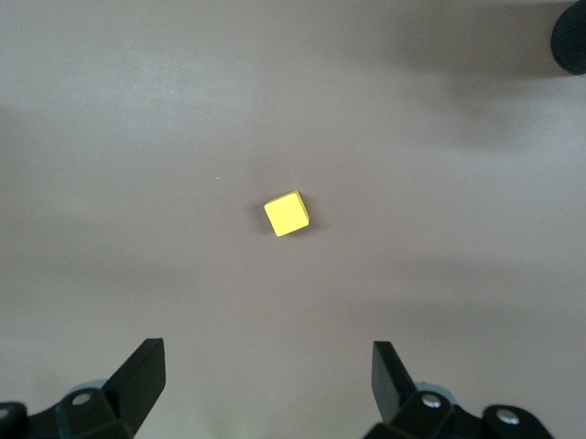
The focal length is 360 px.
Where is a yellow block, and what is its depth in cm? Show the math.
Location: (287, 213)
Edges: (269, 221), (305, 206)
Apparent size = sqrt((305 - 269)^2 + (221 - 206)^2) = 39 px
Physical size ≈ 5.4 cm
Depth = focal length * physical size / apparent size = 360 * 5.4 / 39 = 49.8 cm
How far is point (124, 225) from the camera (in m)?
0.57
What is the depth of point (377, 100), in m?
0.51
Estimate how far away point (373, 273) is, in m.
0.56
